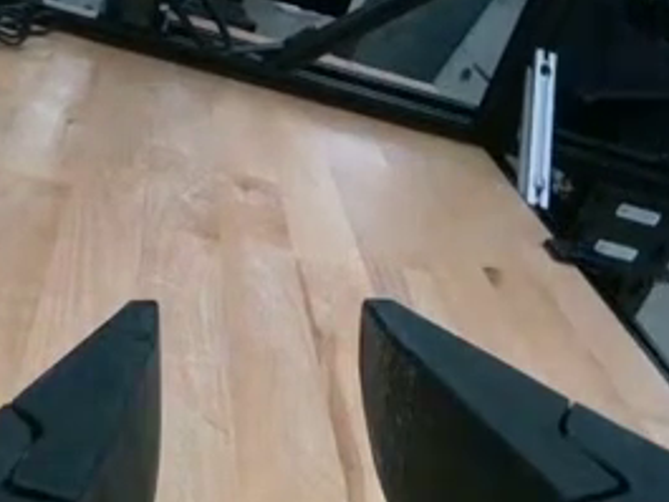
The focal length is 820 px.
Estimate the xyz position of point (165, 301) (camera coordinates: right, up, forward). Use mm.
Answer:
(-86, -26, 407)

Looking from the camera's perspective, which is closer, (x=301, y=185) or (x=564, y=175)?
(x=301, y=185)

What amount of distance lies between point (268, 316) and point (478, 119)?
44.8 centimetres

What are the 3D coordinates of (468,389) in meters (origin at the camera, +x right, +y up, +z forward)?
(0.012, -0.013, 0.082)

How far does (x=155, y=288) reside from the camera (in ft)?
1.353

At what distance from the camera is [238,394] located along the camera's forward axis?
0.368 metres

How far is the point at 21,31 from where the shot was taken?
63.3 cm

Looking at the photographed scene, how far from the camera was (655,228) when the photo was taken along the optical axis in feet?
2.912

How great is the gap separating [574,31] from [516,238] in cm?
28.3

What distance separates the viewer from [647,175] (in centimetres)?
86.7

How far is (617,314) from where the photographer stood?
0.595 metres

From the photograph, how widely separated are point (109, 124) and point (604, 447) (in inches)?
20.82

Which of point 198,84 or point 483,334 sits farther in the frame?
point 198,84

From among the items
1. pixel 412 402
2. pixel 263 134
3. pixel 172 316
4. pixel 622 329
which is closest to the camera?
pixel 412 402

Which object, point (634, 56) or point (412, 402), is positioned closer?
point (412, 402)

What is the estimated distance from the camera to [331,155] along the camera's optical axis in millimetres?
661

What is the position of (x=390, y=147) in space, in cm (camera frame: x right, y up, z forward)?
(4.4, 9.0, 72.2)

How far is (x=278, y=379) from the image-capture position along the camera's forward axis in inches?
15.32

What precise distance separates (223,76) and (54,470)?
0.693m

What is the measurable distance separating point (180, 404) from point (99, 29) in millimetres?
462

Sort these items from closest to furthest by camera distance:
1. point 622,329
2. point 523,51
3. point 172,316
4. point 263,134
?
point 172,316 < point 622,329 < point 263,134 < point 523,51

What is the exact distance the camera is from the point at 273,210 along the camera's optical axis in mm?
539

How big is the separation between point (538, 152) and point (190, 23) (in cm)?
33.2
